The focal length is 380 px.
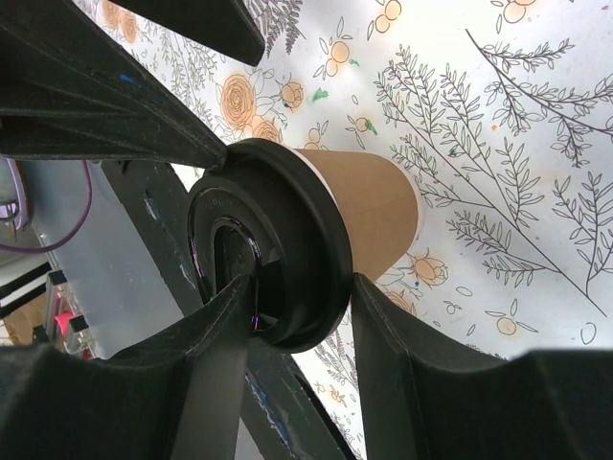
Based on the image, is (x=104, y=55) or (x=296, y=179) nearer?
(x=104, y=55)

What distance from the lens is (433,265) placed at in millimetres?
207

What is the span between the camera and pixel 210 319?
0.315 ft

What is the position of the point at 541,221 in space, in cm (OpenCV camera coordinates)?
(10.5, -0.6, 16.7)

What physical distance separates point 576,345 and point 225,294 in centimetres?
16.0

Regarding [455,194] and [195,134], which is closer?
[195,134]

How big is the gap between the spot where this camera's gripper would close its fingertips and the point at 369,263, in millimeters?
28

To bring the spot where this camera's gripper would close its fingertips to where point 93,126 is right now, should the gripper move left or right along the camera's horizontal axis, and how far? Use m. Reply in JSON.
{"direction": "left", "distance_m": 0.072}

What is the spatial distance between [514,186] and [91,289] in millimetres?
680

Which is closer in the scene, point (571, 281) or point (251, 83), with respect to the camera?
point (571, 281)

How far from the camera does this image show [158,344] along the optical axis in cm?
7.6

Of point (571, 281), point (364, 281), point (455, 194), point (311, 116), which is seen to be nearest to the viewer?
point (364, 281)

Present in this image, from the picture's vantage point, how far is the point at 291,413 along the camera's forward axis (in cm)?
33.3

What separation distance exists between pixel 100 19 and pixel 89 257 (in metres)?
0.367

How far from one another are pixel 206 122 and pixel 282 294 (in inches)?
9.01

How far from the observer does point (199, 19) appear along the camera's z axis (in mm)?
157

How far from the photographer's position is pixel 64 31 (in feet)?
0.306

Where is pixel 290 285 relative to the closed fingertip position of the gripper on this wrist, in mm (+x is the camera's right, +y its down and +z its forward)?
(-4, -2, -25)

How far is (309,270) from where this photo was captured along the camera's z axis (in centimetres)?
12.6

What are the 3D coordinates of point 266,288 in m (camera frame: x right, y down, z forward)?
(-0.013, 0.018, 0.124)

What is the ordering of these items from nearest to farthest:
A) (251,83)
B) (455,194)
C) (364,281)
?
(364,281) → (455,194) → (251,83)

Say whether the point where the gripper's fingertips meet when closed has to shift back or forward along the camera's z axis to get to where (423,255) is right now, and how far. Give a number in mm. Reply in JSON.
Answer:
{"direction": "forward", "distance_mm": 61}

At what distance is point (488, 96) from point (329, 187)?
3.65 inches

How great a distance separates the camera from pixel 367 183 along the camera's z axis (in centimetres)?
16.2

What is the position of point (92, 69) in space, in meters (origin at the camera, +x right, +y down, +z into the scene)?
(-0.059, -0.046, 0.103)

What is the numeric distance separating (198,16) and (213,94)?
0.147 metres

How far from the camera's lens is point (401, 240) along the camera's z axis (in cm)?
18.3
